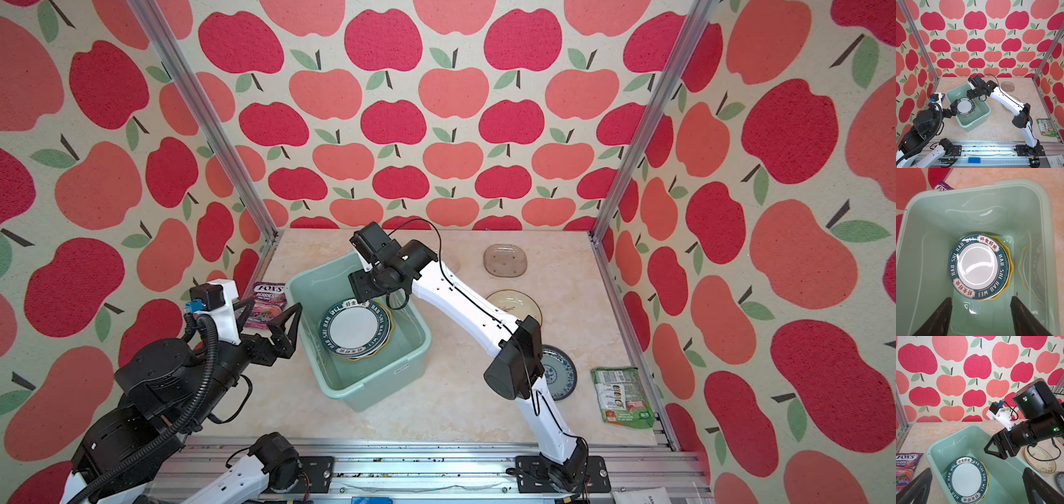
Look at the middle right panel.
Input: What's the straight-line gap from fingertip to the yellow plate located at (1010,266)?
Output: 0.203 m
